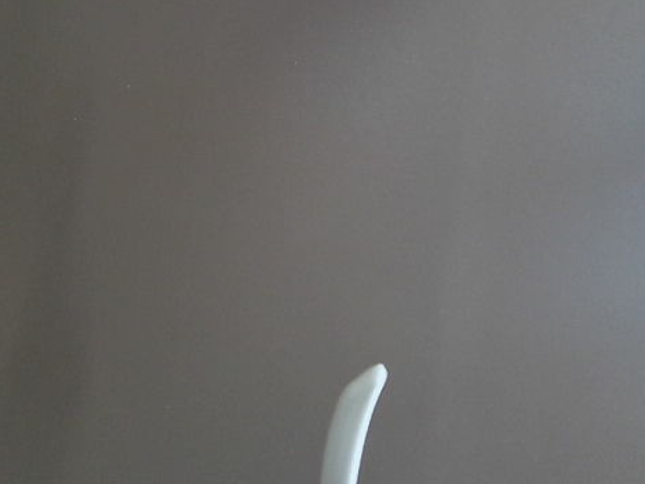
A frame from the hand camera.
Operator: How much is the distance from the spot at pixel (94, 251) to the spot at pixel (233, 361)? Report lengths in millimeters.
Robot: 87 mm
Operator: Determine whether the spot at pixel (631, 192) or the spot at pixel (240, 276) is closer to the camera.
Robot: the spot at pixel (240, 276)
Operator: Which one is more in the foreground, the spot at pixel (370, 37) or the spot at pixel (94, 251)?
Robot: the spot at pixel (94, 251)
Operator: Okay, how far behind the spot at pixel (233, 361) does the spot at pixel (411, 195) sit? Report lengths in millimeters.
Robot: 49 mm
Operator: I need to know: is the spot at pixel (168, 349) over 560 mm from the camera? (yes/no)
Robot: no
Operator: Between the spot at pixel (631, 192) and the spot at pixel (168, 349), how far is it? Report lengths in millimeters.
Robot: 311 mm
